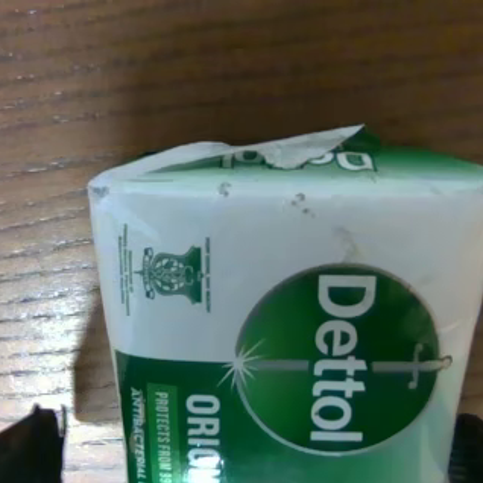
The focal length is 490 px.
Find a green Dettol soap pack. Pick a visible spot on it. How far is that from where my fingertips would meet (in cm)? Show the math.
Where the fingertips would meet: pixel (252, 452), depth ≈ 9.5 cm
Green Dettol soap pack: pixel (296, 249), depth ≈ 6.0 cm
Ahead = object depth − fingertip depth = 6.0 − 9.5 = -3.5 cm
Right of the fingertips ≈ 0.5 cm
Down from the fingertips ≈ -3.7 cm
Straight-line distance = √(ahead² + right² + down²) = √((-3.5)² + 0.5² + (-3.7)²) = 5.1 cm
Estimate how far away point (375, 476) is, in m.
0.071
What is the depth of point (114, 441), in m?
0.106
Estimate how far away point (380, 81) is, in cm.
8.2
